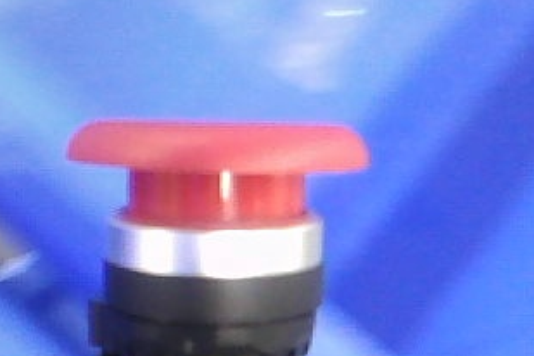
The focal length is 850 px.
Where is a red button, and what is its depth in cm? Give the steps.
Pixel: (203, 175)
Opposite edges: (217, 123), (217, 227)
Apparent size = 227 - 123 = 104 px
True size ~ 1.2 cm
Distance = focal length * true size / apparent size = 850 * 1.2 / 104 = 9.8 cm
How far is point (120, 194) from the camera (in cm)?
19.9
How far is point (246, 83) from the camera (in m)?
0.402
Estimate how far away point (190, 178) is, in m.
0.098
